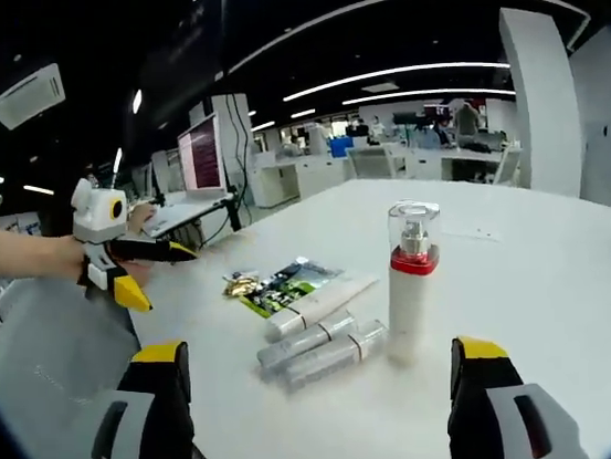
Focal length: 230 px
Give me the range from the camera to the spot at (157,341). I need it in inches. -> 11.9 inches
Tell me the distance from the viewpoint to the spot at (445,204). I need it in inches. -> 25.3 inches
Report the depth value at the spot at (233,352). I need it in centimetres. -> 27.3 centimetres
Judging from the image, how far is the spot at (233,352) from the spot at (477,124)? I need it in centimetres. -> 453.3 centimetres
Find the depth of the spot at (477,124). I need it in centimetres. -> 294.1 centimetres
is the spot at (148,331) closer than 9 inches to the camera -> no
